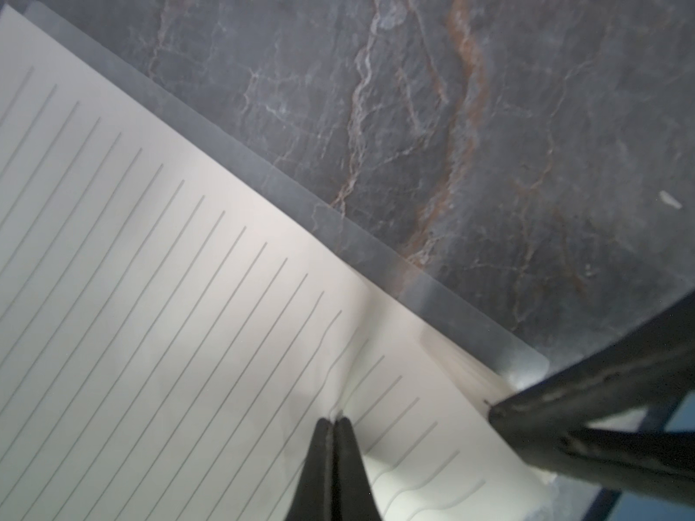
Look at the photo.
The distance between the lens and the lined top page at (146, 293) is 95 millimeters.
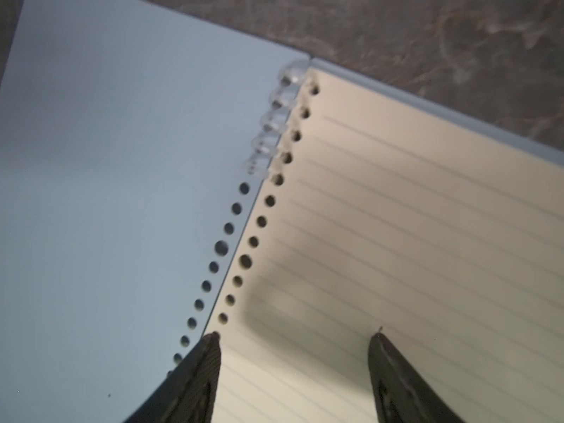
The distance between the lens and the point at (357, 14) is 99 millimeters.
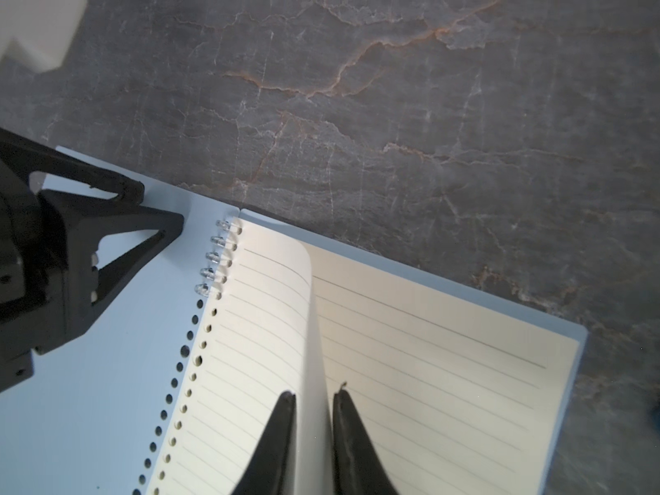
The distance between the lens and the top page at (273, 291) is 161 millimeters.
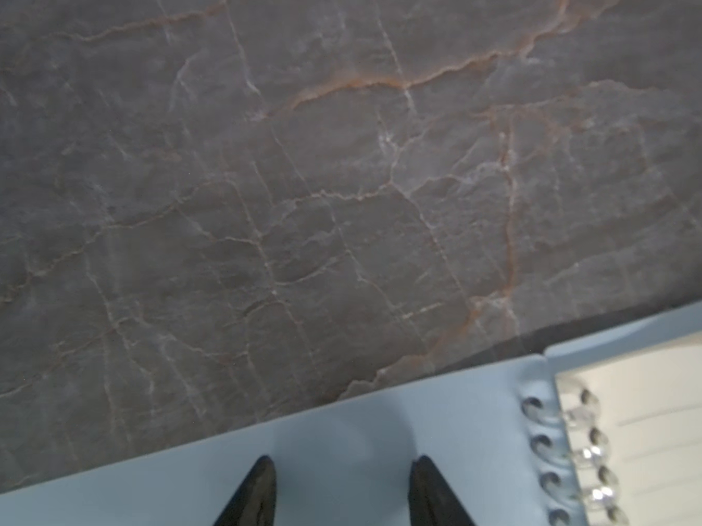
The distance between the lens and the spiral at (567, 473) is 96 millimeters.
